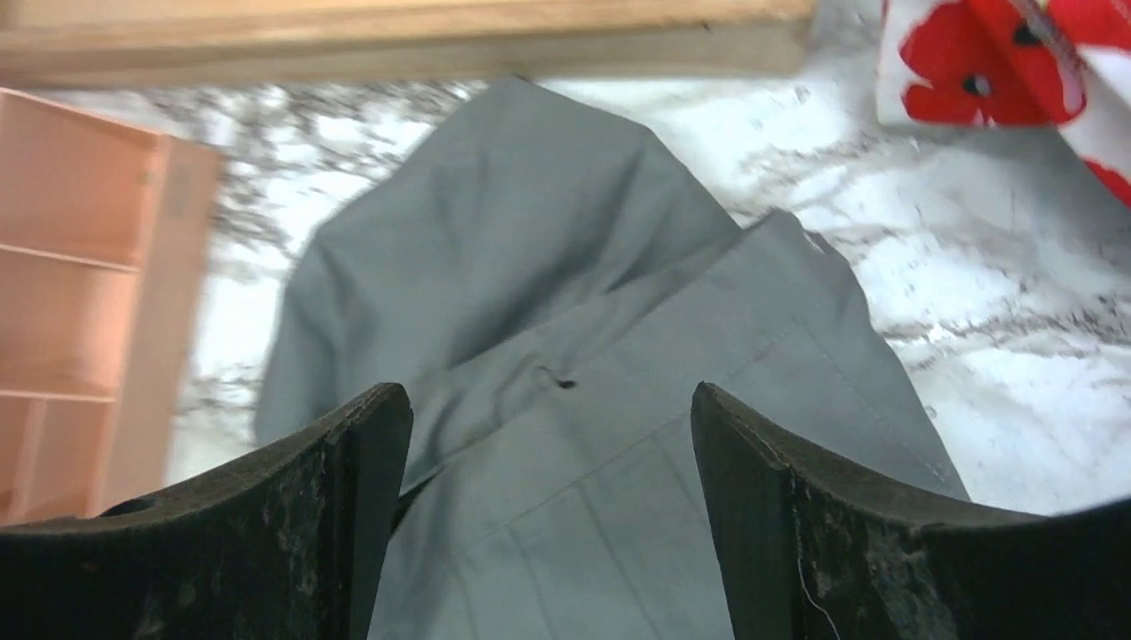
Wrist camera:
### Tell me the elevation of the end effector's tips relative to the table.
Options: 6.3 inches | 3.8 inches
6.3 inches

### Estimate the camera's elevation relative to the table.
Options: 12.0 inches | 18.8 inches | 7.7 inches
12.0 inches

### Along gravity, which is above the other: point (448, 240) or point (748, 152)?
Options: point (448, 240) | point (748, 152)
point (448, 240)

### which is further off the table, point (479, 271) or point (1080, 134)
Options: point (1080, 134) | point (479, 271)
point (1080, 134)

